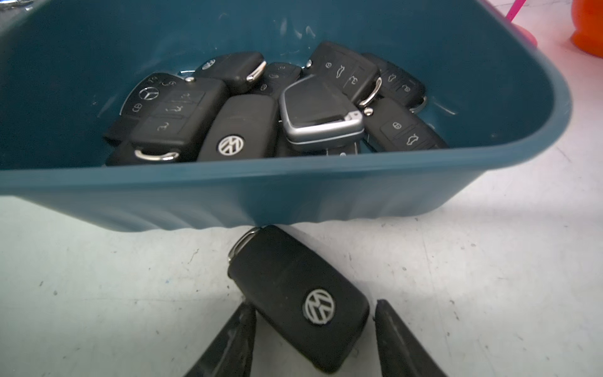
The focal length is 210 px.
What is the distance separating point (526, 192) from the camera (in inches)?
4.85

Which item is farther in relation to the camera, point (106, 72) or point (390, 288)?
point (106, 72)

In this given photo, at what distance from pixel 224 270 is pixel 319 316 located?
5.0 centimetres

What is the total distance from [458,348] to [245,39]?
219mm

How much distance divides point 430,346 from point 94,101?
217mm

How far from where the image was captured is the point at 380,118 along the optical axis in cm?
12.9

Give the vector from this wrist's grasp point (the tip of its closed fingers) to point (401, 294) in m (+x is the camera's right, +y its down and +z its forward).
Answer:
(0.043, -0.005, 0.001)

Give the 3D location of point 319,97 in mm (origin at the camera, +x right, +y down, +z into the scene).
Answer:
(7, -44, 110)

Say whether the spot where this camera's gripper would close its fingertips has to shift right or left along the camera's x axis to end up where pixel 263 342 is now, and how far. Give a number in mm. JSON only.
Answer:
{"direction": "left", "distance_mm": 18}

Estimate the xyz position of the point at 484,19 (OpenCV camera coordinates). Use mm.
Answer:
(93, -82, 110)

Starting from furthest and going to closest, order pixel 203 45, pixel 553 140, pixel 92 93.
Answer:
pixel 203 45 > pixel 92 93 > pixel 553 140

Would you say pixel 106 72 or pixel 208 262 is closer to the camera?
pixel 208 262

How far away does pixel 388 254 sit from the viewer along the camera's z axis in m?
0.105

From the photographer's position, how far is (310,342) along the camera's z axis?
0.076 m

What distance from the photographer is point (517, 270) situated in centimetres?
10.3

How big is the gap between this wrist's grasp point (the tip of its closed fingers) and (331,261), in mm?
22

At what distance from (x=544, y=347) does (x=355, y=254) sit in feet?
0.277

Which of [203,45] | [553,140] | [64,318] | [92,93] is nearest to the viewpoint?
[553,140]

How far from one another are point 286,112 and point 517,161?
9.0 centimetres

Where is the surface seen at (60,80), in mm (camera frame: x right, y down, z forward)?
(-132, -54, 113)

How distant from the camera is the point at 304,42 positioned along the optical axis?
0.553ft

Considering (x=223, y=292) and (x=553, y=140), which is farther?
(x=223, y=292)

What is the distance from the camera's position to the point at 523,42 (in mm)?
94

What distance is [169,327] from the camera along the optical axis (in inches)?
3.55

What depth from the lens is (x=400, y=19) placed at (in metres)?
0.152

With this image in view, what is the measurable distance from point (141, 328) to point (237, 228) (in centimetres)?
5.4

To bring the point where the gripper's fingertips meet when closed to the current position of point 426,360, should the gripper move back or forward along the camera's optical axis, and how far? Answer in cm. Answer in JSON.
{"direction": "back", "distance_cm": 3.4}
